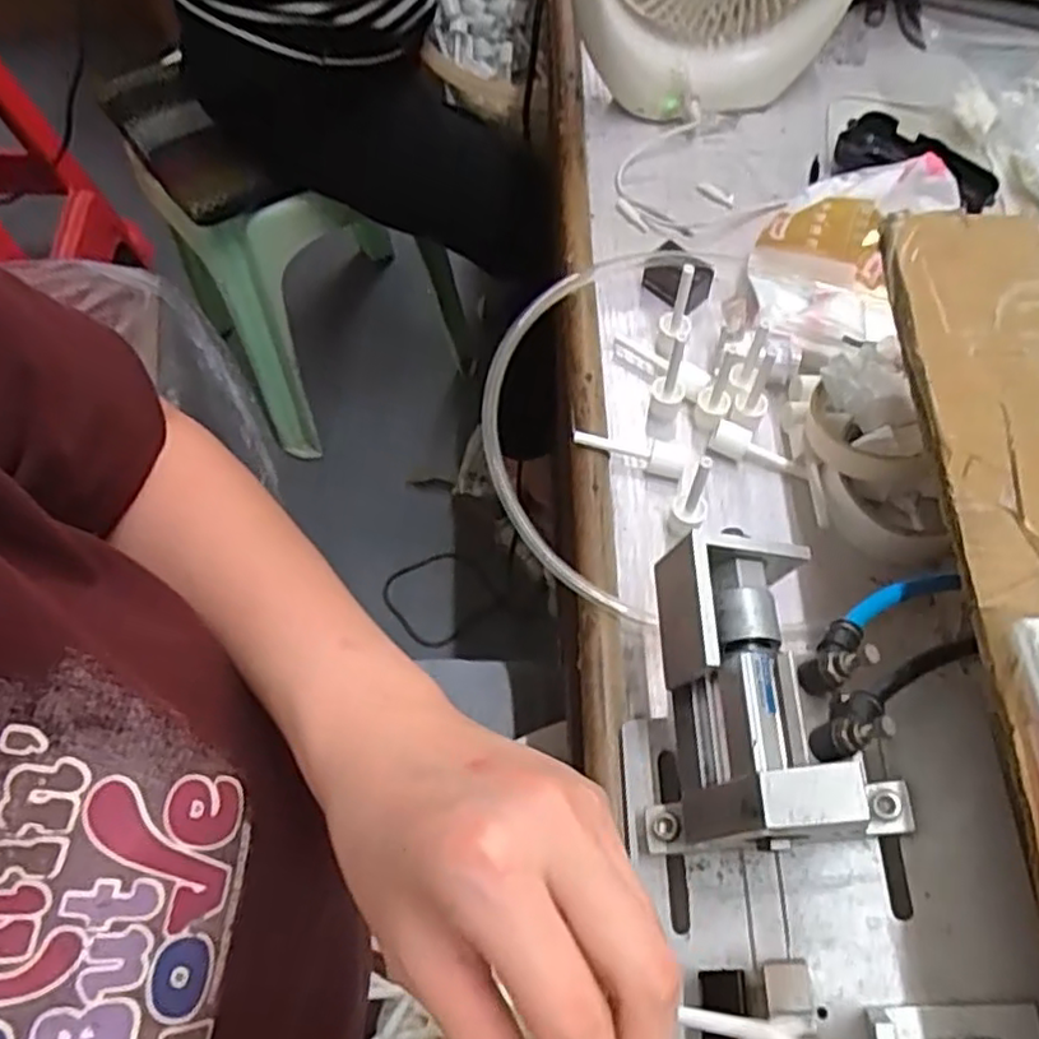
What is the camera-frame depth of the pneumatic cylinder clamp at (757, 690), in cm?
33.0
